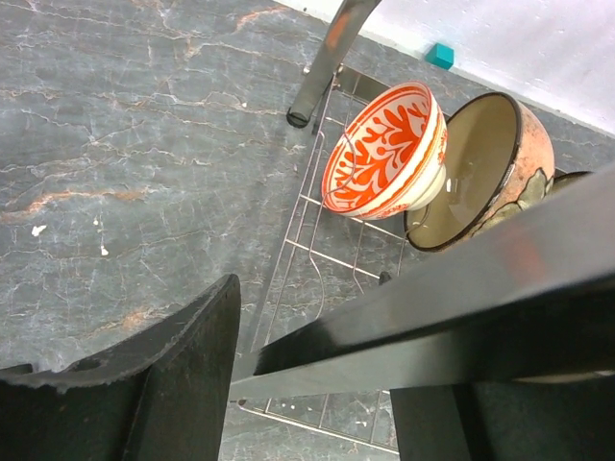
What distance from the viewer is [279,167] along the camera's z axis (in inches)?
15.25

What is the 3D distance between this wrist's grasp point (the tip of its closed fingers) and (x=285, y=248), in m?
0.212

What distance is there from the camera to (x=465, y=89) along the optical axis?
1.680 ft

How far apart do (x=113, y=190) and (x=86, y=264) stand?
0.206 ft

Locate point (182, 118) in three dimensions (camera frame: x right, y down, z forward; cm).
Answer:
(-11.3, -10.1, 37.4)

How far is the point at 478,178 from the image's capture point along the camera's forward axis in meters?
0.286

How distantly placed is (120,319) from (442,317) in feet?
0.964

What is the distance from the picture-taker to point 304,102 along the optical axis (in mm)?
400

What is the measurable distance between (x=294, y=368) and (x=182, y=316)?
0.032 m

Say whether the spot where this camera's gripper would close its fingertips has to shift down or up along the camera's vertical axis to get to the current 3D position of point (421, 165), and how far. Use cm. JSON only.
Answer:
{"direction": "up", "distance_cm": 6.2}

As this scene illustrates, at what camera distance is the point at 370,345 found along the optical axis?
68 millimetres

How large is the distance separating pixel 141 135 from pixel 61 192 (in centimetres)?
7.9

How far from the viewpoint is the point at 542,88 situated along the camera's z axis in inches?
21.72

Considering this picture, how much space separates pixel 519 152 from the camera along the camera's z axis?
0.846 ft

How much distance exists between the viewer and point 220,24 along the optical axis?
0.428 metres

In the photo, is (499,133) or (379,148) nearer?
(499,133)

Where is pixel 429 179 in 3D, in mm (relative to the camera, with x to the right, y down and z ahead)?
(84, -35, 285)

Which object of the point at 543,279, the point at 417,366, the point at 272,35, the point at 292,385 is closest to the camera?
the point at 543,279

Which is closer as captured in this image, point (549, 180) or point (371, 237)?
point (549, 180)

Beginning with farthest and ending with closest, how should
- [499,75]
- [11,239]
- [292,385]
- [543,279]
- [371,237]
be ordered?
1. [499,75]
2. [371,237]
3. [11,239]
4. [292,385]
5. [543,279]

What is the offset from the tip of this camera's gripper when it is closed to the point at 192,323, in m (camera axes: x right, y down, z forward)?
(-0.027, 0.003, -0.052)

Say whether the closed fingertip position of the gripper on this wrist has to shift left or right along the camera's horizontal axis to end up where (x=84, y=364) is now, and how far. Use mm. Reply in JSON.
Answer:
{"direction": "left", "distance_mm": 41}

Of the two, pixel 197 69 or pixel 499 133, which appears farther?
pixel 197 69

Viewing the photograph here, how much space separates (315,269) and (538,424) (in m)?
0.312

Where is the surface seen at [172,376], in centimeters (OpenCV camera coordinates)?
(-2.5, 2.7, 7.7)

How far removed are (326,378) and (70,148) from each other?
0.325 m

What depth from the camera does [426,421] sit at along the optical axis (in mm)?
87
